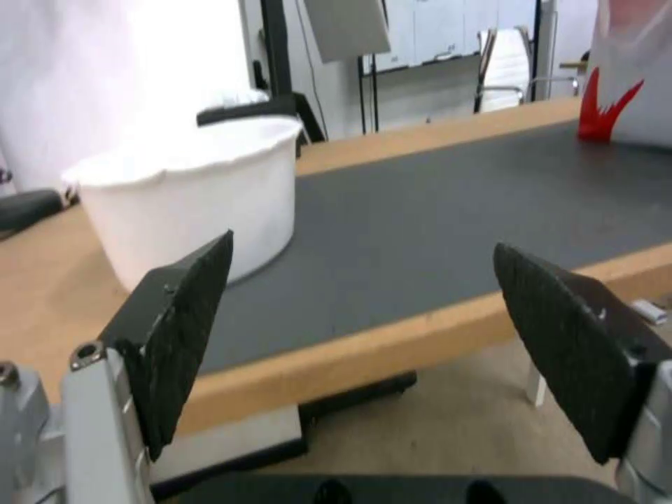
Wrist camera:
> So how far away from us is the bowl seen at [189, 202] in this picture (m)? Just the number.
0.274
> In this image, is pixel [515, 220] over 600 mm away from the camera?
no
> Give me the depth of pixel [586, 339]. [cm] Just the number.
8.2
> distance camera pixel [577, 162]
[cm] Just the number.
48.2
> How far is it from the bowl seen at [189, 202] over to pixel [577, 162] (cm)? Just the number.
51.4
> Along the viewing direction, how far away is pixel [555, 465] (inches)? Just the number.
40.6
